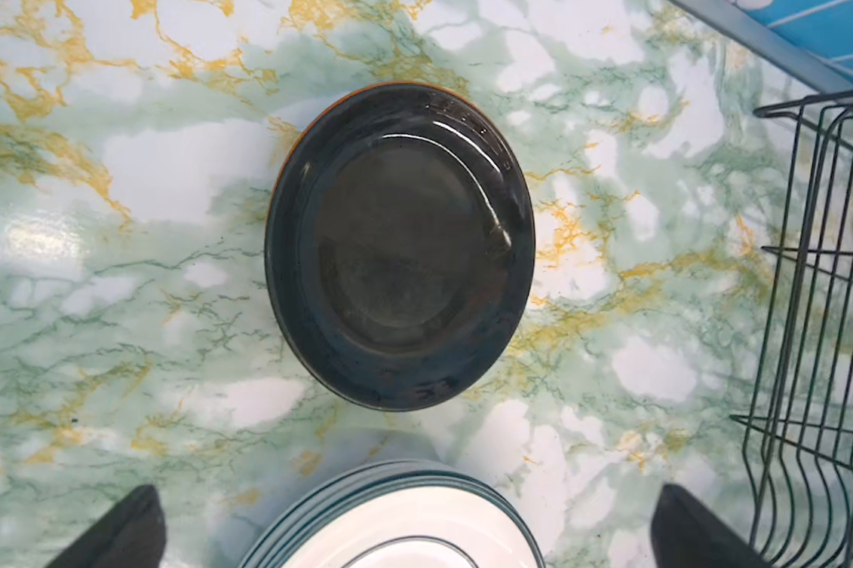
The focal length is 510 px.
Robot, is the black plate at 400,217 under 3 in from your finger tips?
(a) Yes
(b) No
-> (b)
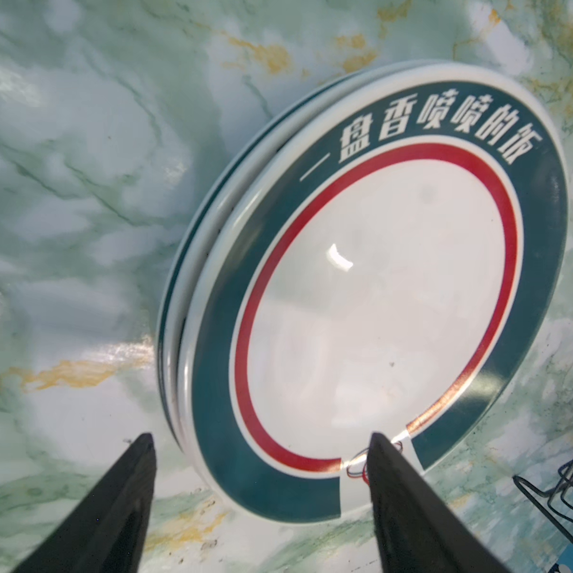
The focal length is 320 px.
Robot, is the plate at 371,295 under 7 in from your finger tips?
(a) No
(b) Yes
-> (b)
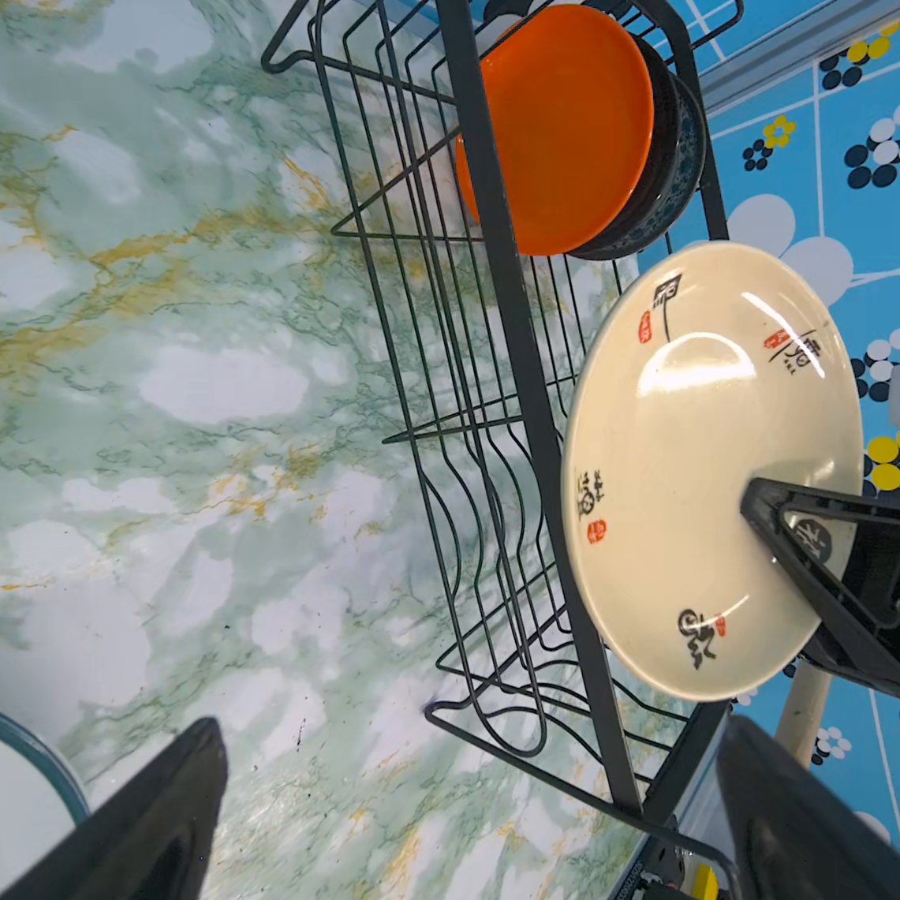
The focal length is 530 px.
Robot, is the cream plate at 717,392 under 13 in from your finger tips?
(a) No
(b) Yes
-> (b)
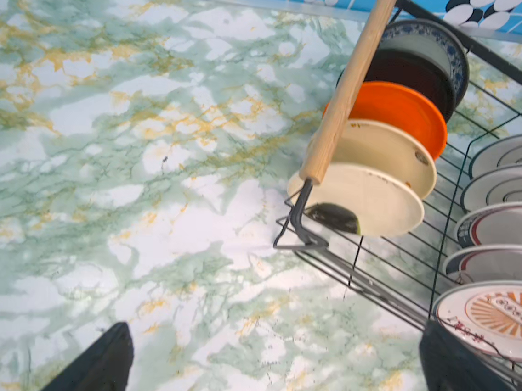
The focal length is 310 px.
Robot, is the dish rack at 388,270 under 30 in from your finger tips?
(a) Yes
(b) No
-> (a)
